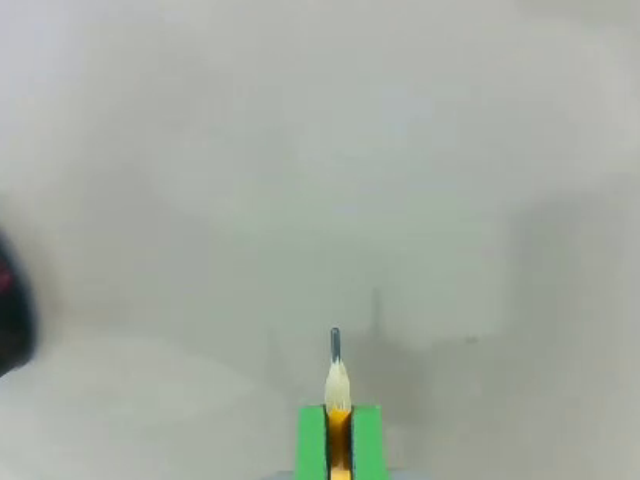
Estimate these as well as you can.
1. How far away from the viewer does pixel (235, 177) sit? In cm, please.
about 16.7 centimeters
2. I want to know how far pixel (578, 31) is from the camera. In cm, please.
about 12.4 centimeters
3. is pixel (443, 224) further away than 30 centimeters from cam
no
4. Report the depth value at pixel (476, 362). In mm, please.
about 161 millimeters
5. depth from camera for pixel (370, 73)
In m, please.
about 0.144 meters
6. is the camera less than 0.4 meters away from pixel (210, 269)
yes
